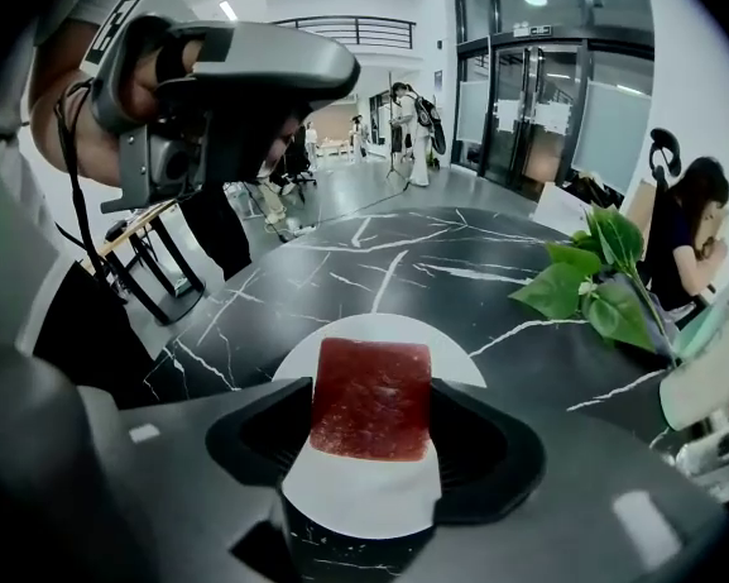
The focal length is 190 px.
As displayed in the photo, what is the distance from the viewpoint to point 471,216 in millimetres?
320

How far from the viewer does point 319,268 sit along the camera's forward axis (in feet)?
0.809

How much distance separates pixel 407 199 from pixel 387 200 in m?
0.284

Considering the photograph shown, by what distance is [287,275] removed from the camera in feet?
0.798

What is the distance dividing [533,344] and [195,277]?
2045mm

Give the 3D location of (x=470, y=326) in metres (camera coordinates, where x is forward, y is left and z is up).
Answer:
(0.165, -0.100, -0.034)

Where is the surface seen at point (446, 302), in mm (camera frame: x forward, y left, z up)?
(187, -85, -12)

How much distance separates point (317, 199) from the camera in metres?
2.619

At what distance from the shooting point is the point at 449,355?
0.136 metres

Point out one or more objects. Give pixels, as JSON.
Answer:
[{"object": "white plate", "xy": [365, 491]}]

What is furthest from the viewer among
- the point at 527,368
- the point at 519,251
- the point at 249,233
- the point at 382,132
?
the point at 382,132

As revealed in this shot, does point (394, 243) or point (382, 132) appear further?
point (382, 132)

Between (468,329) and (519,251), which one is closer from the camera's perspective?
(468,329)

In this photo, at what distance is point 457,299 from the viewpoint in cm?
18.9

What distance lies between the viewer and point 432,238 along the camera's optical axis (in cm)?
27.4

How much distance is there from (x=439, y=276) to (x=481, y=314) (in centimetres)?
6.7

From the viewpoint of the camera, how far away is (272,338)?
0.178 m

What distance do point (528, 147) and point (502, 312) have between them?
146.88 inches
